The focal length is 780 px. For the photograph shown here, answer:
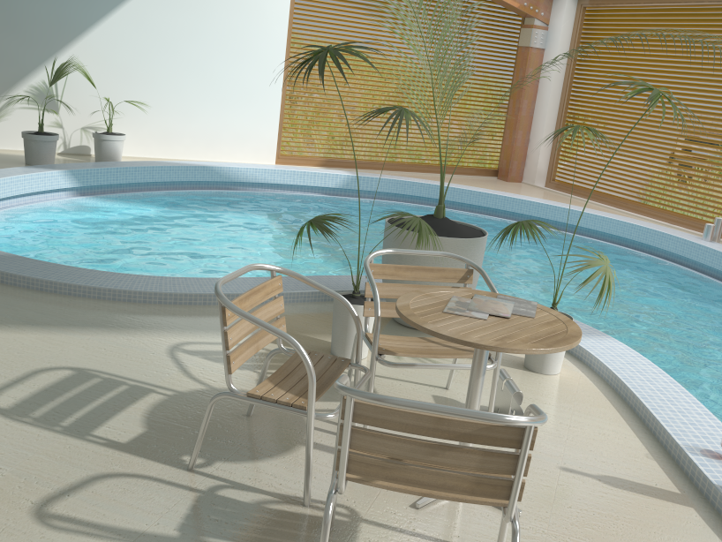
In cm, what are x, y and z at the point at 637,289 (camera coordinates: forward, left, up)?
(789, -278, -18)

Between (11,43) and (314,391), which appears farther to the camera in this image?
(11,43)

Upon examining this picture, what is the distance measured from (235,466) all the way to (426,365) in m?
0.92

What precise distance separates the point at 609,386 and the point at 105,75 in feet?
26.6

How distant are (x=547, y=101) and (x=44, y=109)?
7.60 m

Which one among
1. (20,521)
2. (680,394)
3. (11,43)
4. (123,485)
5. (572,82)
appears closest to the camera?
(20,521)

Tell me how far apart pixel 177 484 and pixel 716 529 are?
208cm

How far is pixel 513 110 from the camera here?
1290 centimetres

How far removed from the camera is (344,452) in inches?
88.0

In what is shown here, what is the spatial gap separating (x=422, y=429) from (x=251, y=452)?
1.24 m

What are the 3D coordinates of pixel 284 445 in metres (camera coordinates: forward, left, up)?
(3.30, 0.32, -0.73)

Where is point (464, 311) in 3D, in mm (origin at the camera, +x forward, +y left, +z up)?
(2972, -393, -152)

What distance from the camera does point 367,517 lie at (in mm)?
2847

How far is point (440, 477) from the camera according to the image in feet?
7.35

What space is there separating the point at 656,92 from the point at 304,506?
8.60ft

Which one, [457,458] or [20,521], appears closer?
[457,458]

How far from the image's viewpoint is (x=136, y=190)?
382 inches

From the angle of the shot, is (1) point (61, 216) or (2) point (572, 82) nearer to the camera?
(1) point (61, 216)

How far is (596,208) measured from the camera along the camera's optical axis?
36.9 ft

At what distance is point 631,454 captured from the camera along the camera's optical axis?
3619mm

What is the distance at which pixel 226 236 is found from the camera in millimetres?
7969

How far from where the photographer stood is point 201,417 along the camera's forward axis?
3447 mm

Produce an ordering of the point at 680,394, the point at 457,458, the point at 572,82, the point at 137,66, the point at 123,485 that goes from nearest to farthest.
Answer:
the point at 457,458
the point at 123,485
the point at 680,394
the point at 137,66
the point at 572,82
